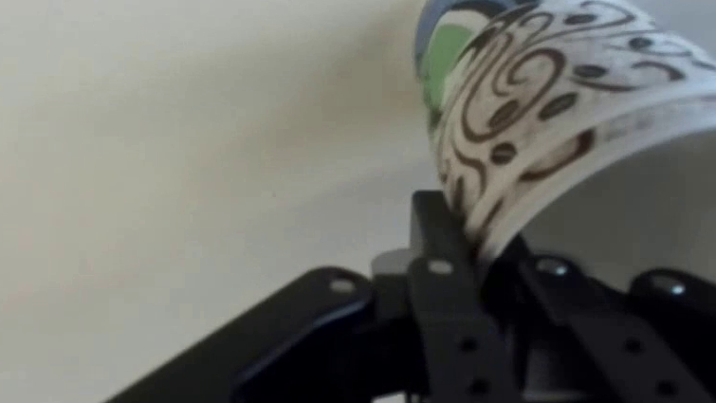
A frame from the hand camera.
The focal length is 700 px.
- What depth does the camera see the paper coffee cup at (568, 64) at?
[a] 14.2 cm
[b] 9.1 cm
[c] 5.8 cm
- [a] 14.2 cm
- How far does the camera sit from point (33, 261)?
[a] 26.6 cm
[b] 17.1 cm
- [a] 26.6 cm
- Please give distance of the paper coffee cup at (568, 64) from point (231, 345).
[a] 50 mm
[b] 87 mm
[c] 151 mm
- [b] 87 mm
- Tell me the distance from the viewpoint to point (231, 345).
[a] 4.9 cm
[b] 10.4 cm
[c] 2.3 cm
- [b] 10.4 cm
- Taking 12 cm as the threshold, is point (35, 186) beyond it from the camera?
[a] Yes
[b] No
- [a] Yes
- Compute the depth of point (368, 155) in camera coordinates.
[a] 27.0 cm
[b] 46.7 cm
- [a] 27.0 cm
